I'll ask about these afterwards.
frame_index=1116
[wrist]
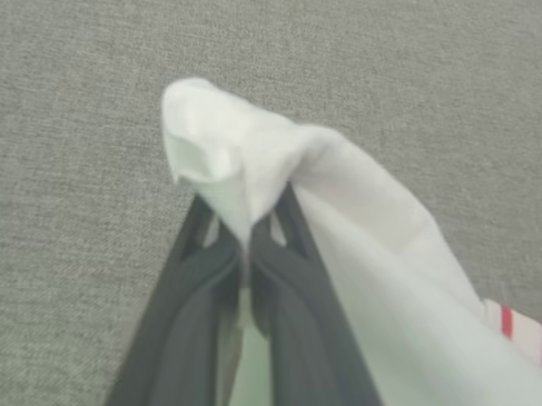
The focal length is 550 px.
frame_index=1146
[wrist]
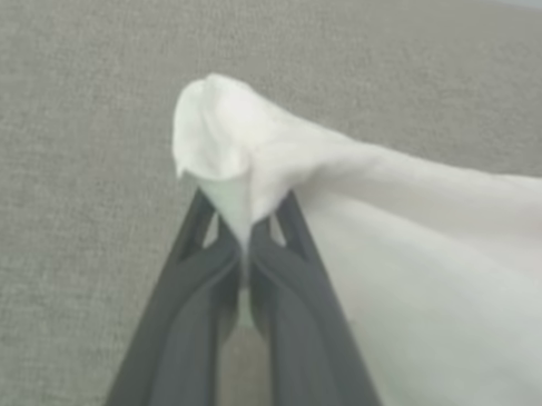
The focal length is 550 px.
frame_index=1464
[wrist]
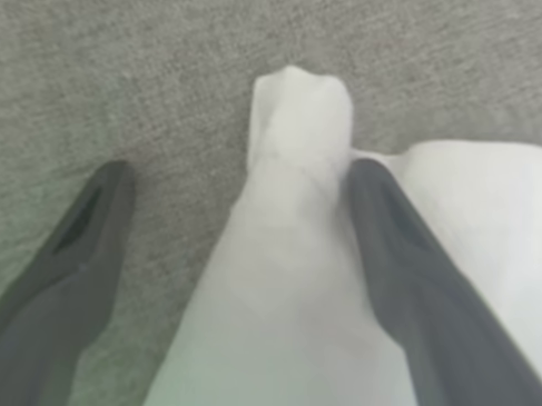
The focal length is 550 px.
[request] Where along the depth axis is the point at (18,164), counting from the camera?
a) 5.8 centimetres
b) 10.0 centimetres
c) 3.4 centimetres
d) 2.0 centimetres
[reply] b) 10.0 centimetres
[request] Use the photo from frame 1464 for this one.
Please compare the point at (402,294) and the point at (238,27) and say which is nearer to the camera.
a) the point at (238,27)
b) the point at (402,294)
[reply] b) the point at (402,294)
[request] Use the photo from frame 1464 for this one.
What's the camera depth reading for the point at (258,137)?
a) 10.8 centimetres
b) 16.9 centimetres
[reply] a) 10.8 centimetres
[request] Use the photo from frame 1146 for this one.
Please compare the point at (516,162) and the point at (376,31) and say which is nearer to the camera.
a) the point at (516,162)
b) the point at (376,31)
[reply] a) the point at (516,162)
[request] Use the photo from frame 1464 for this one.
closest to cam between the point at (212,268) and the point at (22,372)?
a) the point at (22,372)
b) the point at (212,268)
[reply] a) the point at (22,372)
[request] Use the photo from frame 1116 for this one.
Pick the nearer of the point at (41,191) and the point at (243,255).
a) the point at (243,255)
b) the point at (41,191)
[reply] a) the point at (243,255)
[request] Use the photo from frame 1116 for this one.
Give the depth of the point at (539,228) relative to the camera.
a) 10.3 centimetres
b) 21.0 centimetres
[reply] b) 21.0 centimetres
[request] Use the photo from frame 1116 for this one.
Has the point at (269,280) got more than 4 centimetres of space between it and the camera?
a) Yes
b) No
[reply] a) Yes
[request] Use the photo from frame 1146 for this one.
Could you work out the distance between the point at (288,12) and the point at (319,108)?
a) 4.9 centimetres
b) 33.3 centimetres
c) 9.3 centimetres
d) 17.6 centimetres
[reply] c) 9.3 centimetres
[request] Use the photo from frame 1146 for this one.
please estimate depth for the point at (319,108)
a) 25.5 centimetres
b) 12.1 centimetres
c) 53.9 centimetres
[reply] a) 25.5 centimetres
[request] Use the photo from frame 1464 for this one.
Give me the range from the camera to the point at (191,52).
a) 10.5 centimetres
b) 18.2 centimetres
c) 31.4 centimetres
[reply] a) 10.5 centimetres
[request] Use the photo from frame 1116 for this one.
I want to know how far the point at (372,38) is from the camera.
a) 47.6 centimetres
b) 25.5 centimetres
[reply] b) 25.5 centimetres
